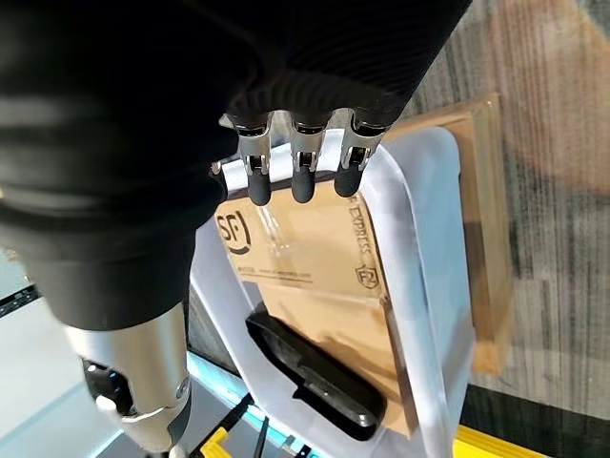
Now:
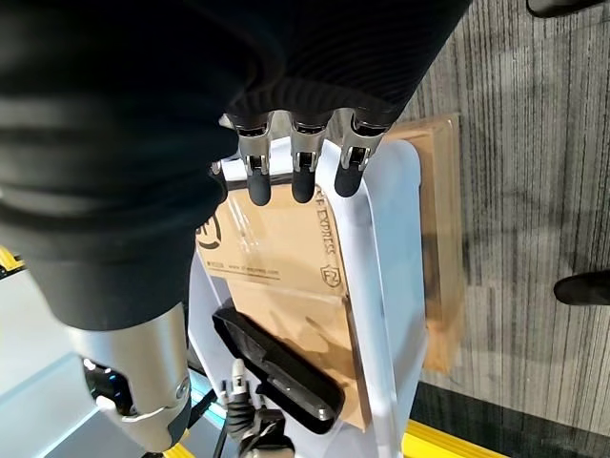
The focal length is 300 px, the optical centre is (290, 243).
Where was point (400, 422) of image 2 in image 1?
[451, 428]
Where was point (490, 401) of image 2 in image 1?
[547, 403]
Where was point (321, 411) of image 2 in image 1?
[362, 417]
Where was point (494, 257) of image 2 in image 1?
[546, 246]
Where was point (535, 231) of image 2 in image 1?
[593, 215]
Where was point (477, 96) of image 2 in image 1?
[518, 73]
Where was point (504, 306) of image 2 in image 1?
[561, 300]
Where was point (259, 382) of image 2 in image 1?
[296, 386]
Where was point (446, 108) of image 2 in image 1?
[484, 89]
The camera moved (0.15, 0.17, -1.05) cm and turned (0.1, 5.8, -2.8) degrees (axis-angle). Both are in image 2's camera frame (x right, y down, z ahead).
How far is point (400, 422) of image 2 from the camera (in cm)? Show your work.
Same point in image 1: (451, 428)
Lens distortion: small
Corrected for the turn = (451, 428) rotated by (-0.1, -5.8, 2.8) degrees = (405, 427)
Disparity in x = 405 - 400 = 5 px, too small to triangulate
Depth by eye ≈ 34.4 cm
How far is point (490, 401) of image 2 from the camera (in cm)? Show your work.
Same point in image 1: (547, 403)
Lens distortion: small
Corrected for the turn = (547, 403) rotated by (-0.1, -5.8, 2.8) degrees = (491, 403)
Disparity in y = 403 - 401 = 2 px, too small to triangulate
Depth by eye ≈ 70.3 cm
